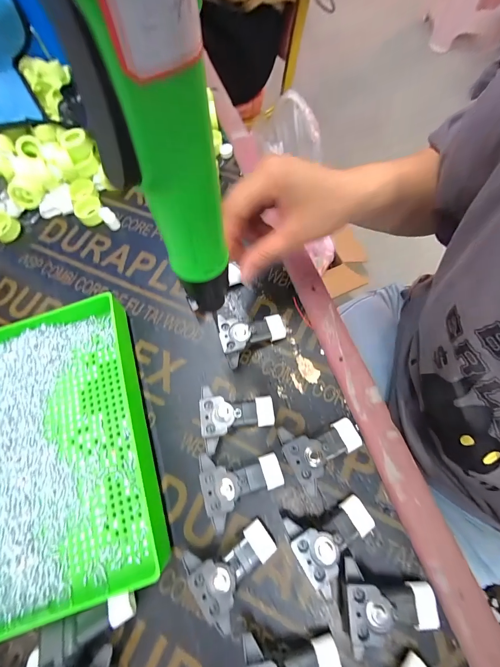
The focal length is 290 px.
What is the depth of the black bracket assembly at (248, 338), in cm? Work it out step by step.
Opposite edges: (218, 332), (288, 332)
Physical size ≈ 7.0 cm
Apparent size = 288 - 218 = 70 px
Distance from the camera = focal length * physical size / apparent size = 290 * 7.0 / 70 = 29.0 cm
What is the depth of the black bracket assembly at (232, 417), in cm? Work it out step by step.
Opposite edges: (200, 421), (275, 421)
Physical size ≈ 6.9 cm
Apparent size = 275 - 200 = 75 px
Distance from the camera = focal length * physical size / apparent size = 290 * 6.9 / 75 = 26.7 cm
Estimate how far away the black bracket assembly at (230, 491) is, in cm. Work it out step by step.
Opposite edges: (200, 484), (284, 484)
Physical size ≈ 7.2 cm
Apparent size = 284 - 200 = 84 px
Distance from the camera = focal length * physical size / apparent size = 290 * 7.2 / 84 = 24.9 cm
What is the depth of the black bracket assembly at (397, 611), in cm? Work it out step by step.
Opposite edges: (355, 561), (356, 660)
Physical size ≈ 7.1 cm
Apparent size = sqrt((356 - 355)^2 + (660 - 561)^2) = 99 px
Distance from the camera = focal length * physical size / apparent size = 290 * 7.1 / 99 = 20.8 cm
